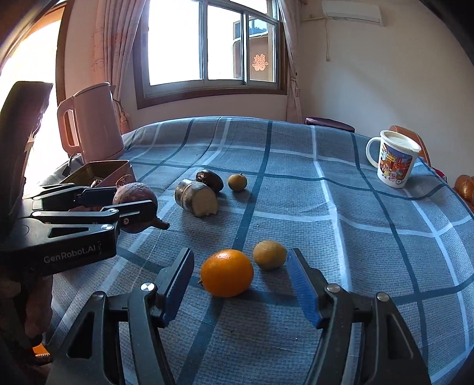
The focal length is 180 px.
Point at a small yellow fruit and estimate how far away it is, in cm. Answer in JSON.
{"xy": [270, 255], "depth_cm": 14.1}
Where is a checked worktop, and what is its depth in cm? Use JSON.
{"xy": [355, 237], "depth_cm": 17.3}
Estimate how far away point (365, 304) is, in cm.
6.2
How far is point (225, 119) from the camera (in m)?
0.427
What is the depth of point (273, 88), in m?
1.857
